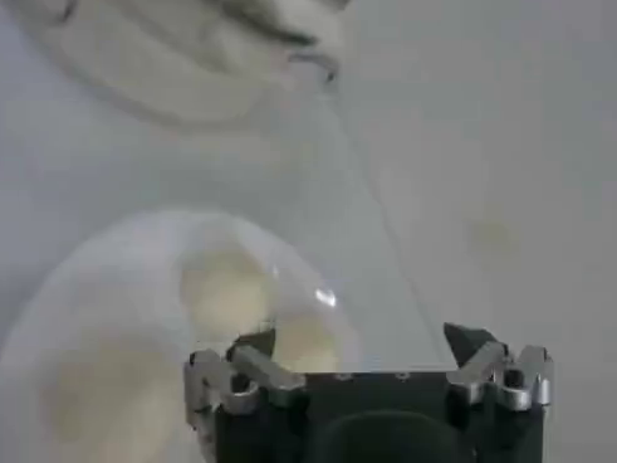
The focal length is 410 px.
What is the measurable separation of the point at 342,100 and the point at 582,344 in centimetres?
51.4

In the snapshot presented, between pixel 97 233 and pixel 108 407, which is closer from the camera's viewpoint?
pixel 108 407

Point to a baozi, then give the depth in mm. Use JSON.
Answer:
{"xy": [225, 288], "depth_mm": 396}

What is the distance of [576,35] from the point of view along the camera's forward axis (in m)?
0.48

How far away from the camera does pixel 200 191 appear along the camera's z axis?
46.6 cm

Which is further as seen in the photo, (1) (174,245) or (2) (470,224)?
(2) (470,224)

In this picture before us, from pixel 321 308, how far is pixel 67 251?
269 mm

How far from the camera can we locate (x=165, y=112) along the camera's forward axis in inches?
17.59

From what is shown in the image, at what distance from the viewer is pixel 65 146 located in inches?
15.15

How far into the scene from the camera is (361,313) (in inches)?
21.43

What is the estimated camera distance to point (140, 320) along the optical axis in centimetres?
32.6

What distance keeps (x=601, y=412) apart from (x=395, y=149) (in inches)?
18.11

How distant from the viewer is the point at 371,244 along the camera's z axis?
0.66 meters

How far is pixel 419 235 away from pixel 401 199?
0.211 feet

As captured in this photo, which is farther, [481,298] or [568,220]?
[481,298]

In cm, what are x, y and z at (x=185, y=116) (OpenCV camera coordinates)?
(-13.6, -12.8, 47.0)

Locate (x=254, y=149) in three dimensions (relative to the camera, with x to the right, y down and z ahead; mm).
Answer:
(-74, -115, 583)

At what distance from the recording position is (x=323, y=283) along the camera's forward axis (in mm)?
524

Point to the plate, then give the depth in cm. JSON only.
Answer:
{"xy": [59, 296], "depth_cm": 31.2}
